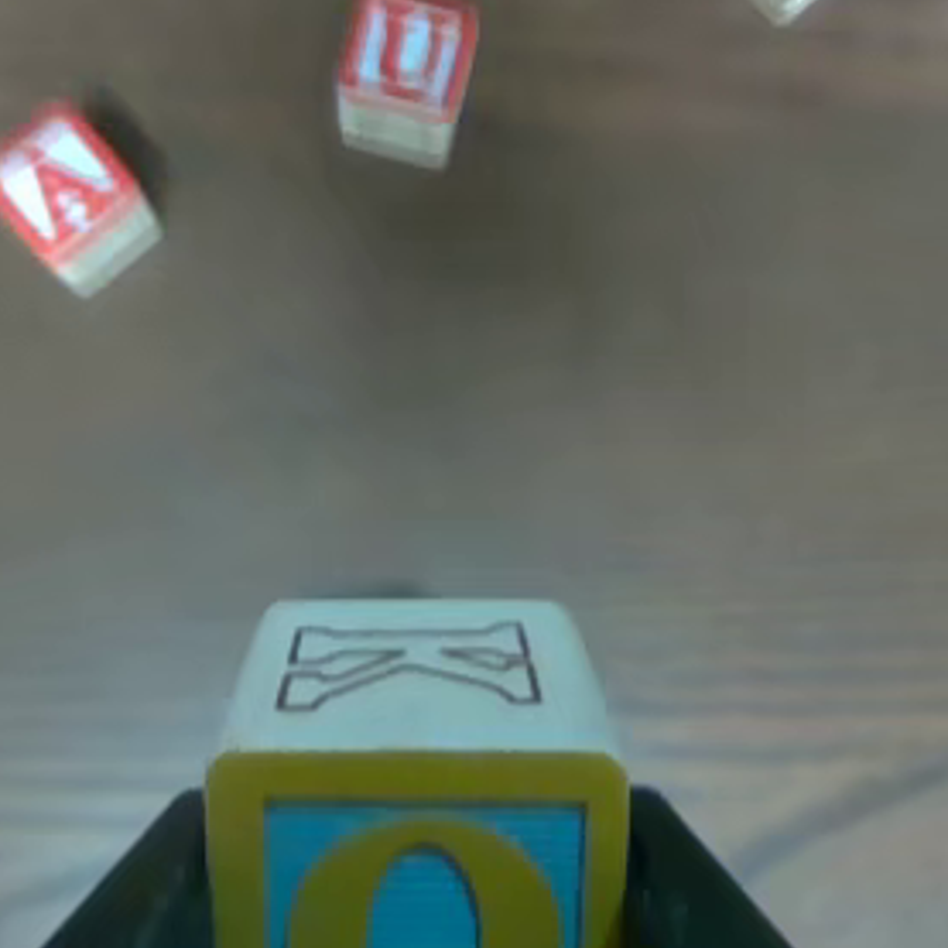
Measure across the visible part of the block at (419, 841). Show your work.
True size ≈ 2.8 cm
Edge pixels: (207, 841), (624, 841)
Apparent size = 624 - 207 = 417 px
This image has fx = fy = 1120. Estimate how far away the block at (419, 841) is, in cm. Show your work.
Distance = focal length * true size / apparent size = 1120 * 2.8 / 417 = 7.5 cm
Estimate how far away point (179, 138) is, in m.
0.306
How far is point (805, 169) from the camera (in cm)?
31.0
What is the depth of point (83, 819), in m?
0.292
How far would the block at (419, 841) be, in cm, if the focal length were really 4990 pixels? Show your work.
Distance = focal length * true size / apparent size = 4990 * 2.8 / 417 = 33.5 cm
